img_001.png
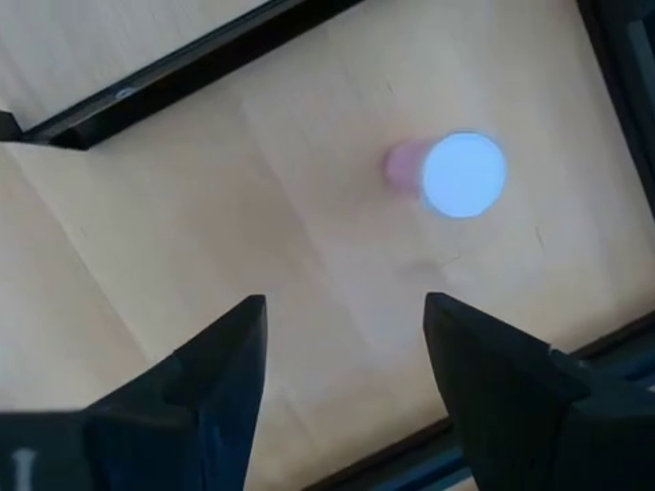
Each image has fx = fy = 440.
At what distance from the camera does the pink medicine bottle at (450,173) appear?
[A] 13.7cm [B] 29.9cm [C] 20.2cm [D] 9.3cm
[A]
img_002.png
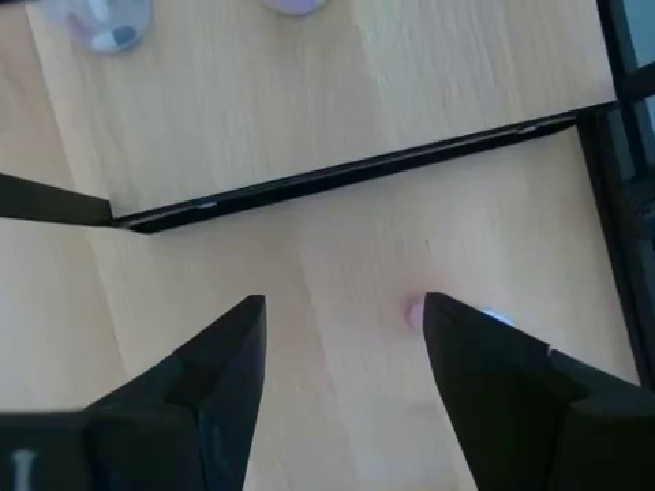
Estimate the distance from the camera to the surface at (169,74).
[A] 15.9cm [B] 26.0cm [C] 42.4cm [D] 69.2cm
[A]
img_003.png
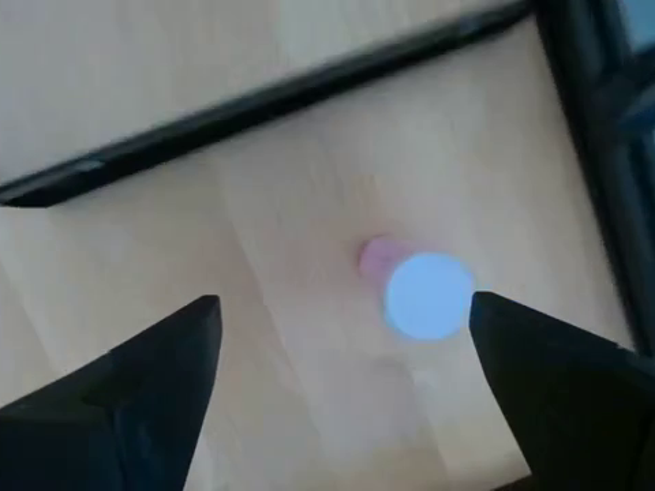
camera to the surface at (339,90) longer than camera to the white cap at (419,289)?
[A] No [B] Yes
[B]
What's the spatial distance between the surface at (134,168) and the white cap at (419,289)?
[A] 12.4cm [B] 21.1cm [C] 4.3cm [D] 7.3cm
[A]
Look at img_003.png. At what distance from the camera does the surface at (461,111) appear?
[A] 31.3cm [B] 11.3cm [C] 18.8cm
[C]
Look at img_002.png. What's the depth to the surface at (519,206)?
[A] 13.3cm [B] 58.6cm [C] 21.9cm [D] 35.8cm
[C]
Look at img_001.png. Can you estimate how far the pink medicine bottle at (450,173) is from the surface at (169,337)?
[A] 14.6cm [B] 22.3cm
[A]
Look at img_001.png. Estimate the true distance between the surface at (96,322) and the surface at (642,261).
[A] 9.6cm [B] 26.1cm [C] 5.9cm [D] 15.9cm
[B]
